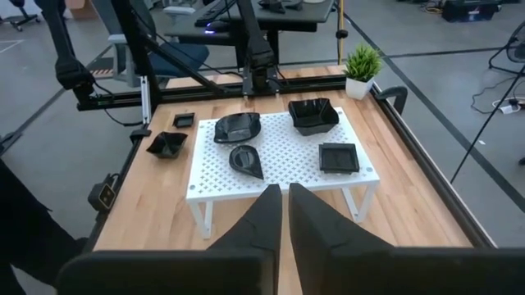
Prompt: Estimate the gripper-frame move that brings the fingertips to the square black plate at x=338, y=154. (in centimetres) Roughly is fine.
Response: 12 centimetres to the right, 11 centimetres down, 33 centimetres forward

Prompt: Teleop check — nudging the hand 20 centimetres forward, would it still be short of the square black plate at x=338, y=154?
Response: yes

